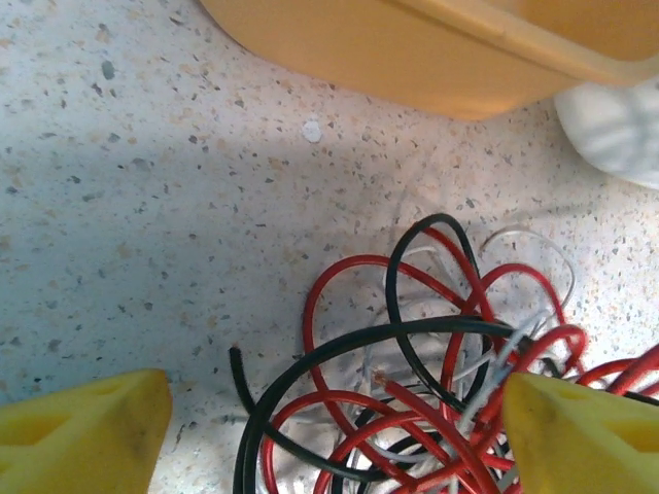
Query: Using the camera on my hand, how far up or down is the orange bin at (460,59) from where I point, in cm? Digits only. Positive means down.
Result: -6.9
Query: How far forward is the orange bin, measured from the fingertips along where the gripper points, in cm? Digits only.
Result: 4.9
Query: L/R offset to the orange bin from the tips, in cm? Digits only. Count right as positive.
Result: +3.2
